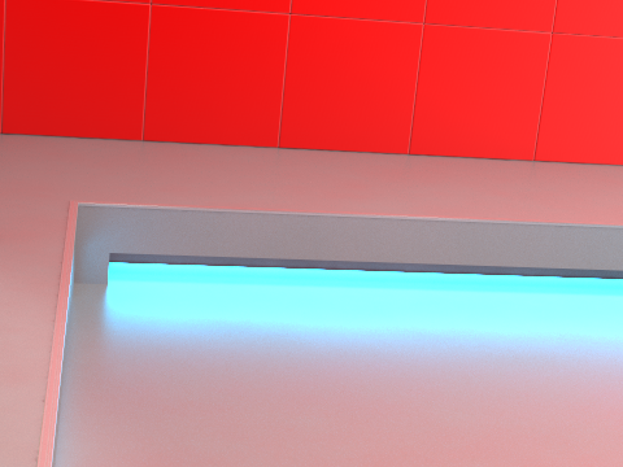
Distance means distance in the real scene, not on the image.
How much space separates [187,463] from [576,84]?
8.16 ft

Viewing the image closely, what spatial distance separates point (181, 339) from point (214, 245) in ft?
1.42

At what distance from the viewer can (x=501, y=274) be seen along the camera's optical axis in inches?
154

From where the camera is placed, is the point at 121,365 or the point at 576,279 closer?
the point at 121,365

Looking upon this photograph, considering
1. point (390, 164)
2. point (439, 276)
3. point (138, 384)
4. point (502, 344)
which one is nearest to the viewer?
point (138, 384)

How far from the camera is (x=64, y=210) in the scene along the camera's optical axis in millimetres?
3307

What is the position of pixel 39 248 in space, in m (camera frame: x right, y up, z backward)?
(-0.70, -0.04, -2.99)

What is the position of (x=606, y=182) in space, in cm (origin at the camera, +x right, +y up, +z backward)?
(108, 19, -423)

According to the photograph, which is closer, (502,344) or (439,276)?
(502,344)

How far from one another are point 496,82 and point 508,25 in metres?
0.22

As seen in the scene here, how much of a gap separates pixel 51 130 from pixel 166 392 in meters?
1.58

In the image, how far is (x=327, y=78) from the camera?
13.8 ft

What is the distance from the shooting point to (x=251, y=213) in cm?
348

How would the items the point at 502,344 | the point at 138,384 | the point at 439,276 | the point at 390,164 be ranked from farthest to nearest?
1. the point at 390,164
2. the point at 439,276
3. the point at 502,344
4. the point at 138,384

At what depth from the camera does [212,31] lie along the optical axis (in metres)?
4.08

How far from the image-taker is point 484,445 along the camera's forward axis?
274 cm

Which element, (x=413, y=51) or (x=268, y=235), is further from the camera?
(x=413, y=51)

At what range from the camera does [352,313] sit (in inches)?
136

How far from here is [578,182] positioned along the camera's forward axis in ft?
13.8

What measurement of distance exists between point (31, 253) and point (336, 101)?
63.8 inches

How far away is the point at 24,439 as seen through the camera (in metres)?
2.05

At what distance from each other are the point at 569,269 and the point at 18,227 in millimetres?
1866

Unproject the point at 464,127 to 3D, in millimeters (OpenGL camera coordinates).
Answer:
(579, 402, -4353)
